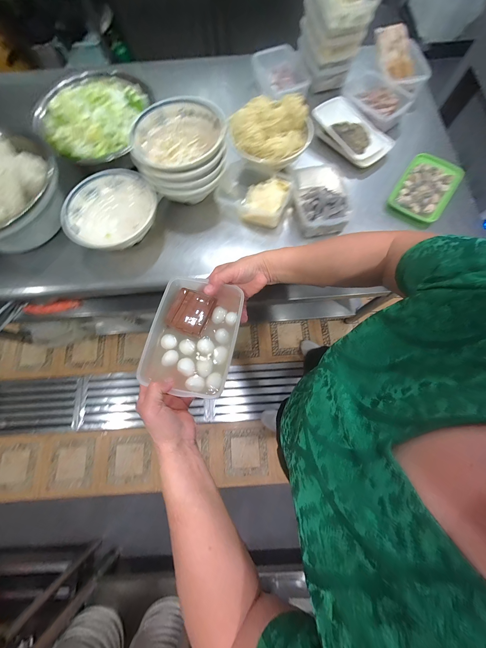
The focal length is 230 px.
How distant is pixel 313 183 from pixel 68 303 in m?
0.939

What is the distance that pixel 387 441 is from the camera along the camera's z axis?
193 mm

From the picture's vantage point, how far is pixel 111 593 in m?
0.913

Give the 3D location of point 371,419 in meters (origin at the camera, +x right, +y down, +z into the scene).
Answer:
(0.119, 0.088, 0.214)

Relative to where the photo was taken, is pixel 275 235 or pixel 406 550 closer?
pixel 406 550

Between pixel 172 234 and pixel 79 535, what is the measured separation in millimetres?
1440

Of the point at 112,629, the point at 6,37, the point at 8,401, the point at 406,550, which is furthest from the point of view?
the point at 6,37

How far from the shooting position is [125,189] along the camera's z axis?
592mm

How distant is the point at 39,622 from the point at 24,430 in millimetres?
749

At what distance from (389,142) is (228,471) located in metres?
1.413

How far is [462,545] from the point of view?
139 millimetres

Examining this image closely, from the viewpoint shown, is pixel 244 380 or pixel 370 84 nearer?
pixel 370 84

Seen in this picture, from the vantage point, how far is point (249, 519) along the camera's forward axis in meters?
1.034

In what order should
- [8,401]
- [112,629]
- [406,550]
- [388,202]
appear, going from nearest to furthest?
[406,550], [388,202], [112,629], [8,401]

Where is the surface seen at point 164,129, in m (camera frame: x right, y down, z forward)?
(-0.190, -0.473, 0.564)

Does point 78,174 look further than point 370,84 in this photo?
No

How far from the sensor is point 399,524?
0.551ft

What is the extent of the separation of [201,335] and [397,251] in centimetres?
31.3

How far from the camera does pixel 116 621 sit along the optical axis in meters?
0.813

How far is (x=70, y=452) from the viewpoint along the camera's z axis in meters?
1.153

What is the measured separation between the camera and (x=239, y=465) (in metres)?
1.156

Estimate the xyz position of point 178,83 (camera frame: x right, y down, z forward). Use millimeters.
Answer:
(-249, -924, 893)

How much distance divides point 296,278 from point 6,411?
66.33 inches
